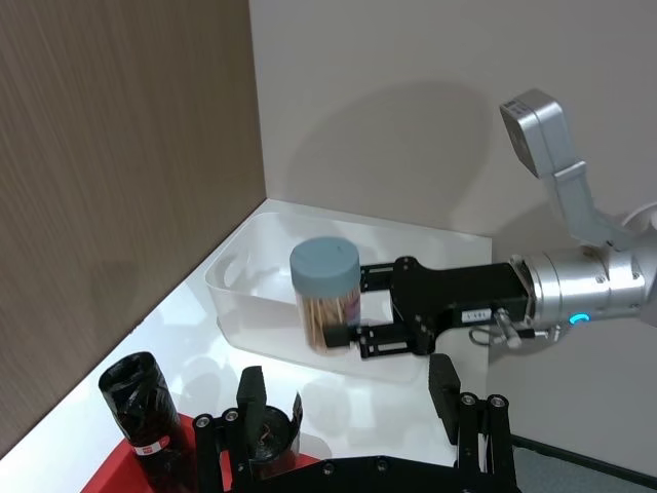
**Distance between the white box near (247,282) and point (582,337) please
(in millimeters) A rough figure will do. Return JSON.**
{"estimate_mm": 715}

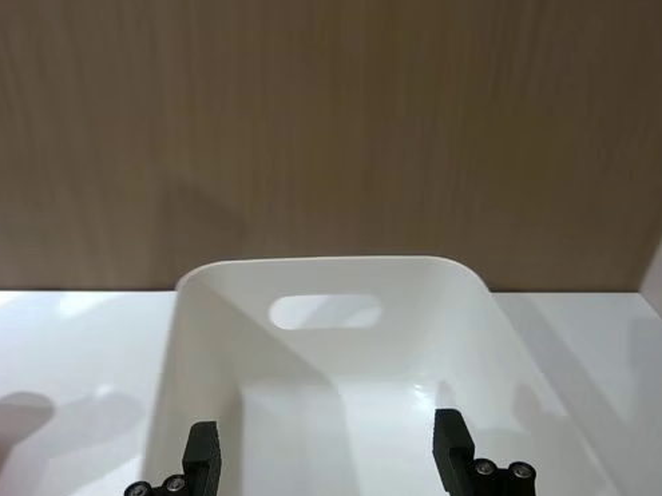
**Distance between the box near (332,266) and point (76,257) please
(in millimeters) A rough figure will do. Return JSON.**
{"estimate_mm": 271}

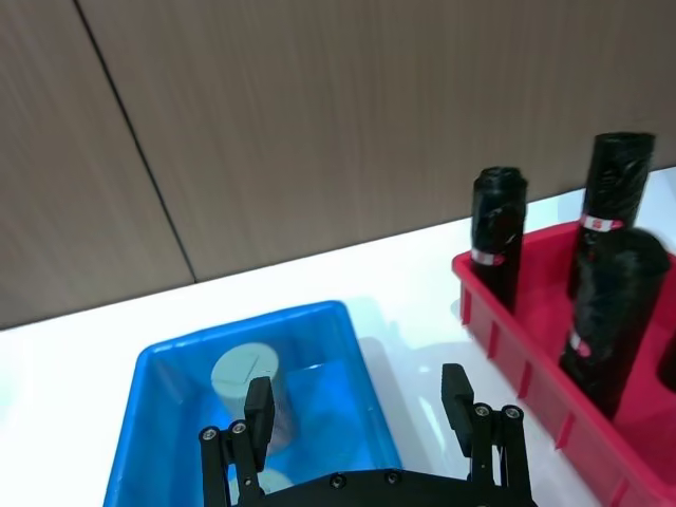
**Distance between the jars near (243,373) and point (233,45) please
(in millimeters) A rough figure will do. Return JSON.**
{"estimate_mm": 315}

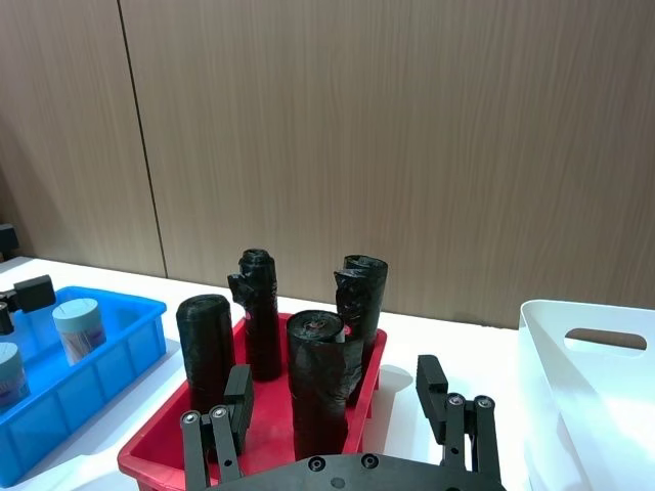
**Distance between the cotton swabs near (79,328) and the blue box near (102,373) please
(in millimeters) A rough figure will do. Return JSON.**
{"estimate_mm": 76}

